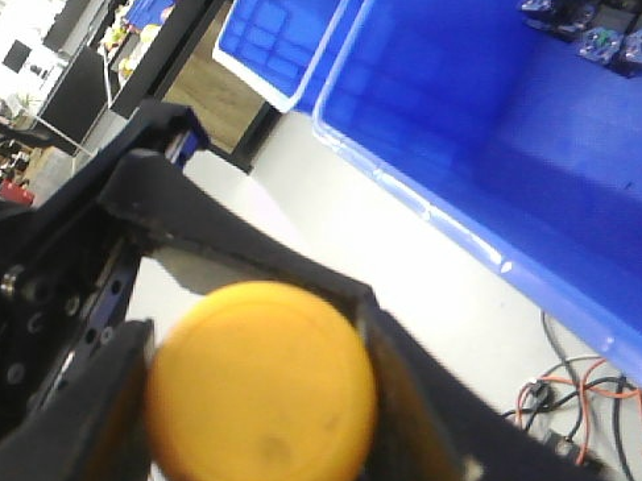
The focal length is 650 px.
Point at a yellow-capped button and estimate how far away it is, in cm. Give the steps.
Location: (261, 390)
Edges: (146, 399), (375, 399)
Span in pixels = 375 - 146 = 229 px
Physical span: about 3.6 cm
Distance from the camera = focal length * physical span / span in pixels = 650 * 3.6 / 229 = 10.2 cm
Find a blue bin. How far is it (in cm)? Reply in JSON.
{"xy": [525, 148], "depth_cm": 53.9}
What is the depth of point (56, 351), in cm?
18.3
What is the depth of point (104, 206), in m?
0.180
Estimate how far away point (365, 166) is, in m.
0.439
